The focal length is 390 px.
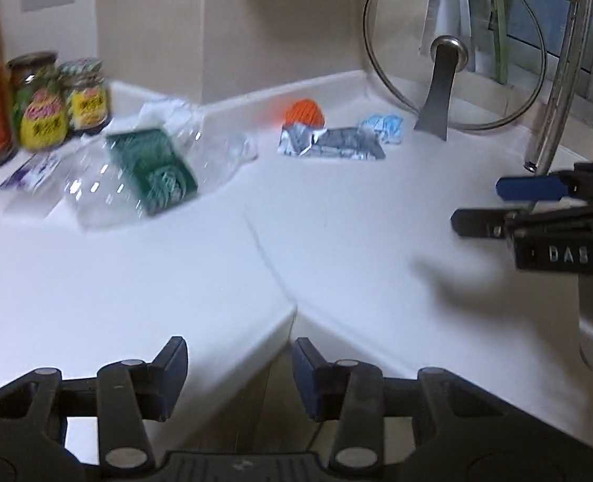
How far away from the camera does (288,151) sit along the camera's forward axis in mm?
475

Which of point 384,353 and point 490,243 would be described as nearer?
point 384,353

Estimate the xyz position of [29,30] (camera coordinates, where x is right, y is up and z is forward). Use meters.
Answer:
(-0.335, 0.282, 0.374)

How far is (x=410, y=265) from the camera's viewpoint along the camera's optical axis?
33.5cm

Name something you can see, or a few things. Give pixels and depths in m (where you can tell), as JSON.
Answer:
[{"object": "small blue wrapper", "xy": [384, 127], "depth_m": 0.539}, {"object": "tap", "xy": [558, 90]}, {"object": "glass pot lid", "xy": [453, 48]}, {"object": "green label", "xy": [152, 172], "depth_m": 0.328}, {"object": "white corner countertop", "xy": [94, 296], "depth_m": 0.252}, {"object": "silver wrapper", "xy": [332, 144], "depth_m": 0.486}]

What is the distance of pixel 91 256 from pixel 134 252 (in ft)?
0.118

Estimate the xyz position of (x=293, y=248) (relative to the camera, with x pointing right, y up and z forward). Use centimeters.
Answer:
(-0.3, -0.6, 32.9)

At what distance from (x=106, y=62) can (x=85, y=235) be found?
0.318 meters

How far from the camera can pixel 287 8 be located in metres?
0.457

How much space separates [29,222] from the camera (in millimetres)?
304

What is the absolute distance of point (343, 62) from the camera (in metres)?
0.642

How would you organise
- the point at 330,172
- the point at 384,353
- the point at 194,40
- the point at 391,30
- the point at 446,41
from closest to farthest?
1. the point at 384,353
2. the point at 194,40
3. the point at 330,172
4. the point at 446,41
5. the point at 391,30

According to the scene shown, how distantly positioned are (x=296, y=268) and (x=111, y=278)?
0.467 ft

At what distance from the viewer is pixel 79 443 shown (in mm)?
164

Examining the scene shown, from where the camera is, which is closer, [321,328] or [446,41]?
[321,328]

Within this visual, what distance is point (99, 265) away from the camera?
0.277m

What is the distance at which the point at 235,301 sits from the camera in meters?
0.271

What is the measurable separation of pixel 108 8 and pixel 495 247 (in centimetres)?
56.3
